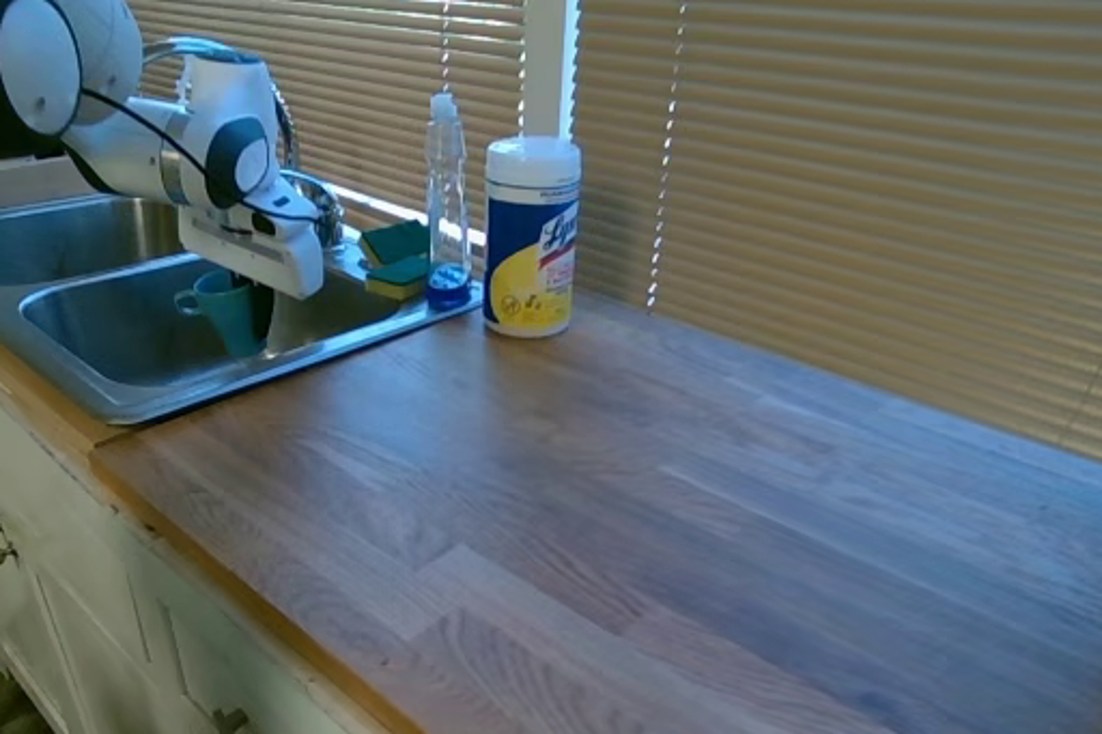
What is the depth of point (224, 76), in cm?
84.2
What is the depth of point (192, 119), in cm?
81.8
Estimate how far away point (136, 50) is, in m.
0.62
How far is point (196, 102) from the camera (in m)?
0.83
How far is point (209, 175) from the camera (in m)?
0.81
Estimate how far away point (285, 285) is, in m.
0.99
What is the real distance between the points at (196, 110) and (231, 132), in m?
0.04
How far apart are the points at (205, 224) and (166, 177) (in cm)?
19.6
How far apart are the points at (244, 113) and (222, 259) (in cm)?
22.2
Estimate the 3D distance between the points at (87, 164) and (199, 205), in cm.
11.0
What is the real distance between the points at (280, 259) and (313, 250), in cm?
4.2
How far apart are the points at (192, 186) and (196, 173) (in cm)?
1.5
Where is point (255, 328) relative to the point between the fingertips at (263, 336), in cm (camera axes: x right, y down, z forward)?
-0.7, -0.8, -1.8
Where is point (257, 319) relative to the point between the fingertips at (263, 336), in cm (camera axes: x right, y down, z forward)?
-0.1, -1.7, -3.1
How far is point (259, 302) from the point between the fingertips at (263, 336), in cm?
6.4
